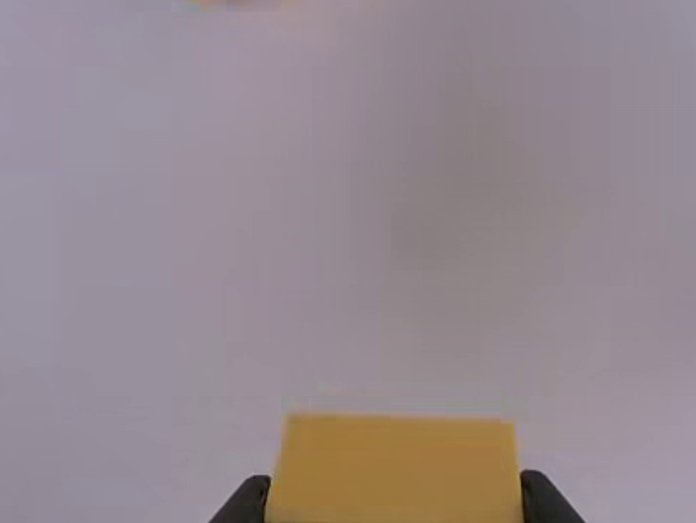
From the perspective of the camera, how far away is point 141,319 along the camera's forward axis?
0.640 feet

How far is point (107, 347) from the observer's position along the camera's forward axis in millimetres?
200

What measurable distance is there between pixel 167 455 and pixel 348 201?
10.3cm

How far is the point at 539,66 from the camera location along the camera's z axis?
0.513 ft

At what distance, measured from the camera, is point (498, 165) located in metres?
0.167

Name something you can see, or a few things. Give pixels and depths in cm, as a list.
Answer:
- yellow Lego block [391, 462]: 8.6 cm

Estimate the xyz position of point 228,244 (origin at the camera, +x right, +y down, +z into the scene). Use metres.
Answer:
(-0.032, -0.005, 0.183)

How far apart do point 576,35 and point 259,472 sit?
15.5 cm

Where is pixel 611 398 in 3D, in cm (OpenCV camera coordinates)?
(7.6, 4.0, 19.0)

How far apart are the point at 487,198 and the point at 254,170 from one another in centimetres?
6.0

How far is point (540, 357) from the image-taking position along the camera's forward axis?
18.7 cm

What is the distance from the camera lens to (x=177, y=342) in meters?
0.197

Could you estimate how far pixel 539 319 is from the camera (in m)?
0.182

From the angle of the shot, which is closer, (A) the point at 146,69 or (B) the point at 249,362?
(A) the point at 146,69

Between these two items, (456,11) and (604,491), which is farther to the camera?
(604,491)

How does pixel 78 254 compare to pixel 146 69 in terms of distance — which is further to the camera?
pixel 78 254

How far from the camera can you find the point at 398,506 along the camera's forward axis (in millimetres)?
80

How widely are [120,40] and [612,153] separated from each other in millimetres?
123
